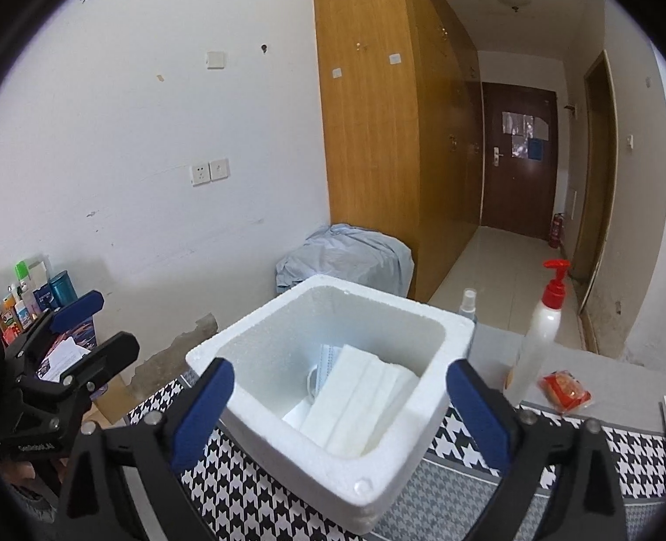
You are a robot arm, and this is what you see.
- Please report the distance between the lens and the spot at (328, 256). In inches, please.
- around 52.9 in
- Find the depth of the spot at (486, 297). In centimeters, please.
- around 178.0 cm
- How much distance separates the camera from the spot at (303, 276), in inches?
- around 49.7 in
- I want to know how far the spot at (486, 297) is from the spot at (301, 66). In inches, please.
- around 78.1 in
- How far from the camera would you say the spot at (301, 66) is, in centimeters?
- around 116.4 cm
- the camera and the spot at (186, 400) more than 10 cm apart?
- no
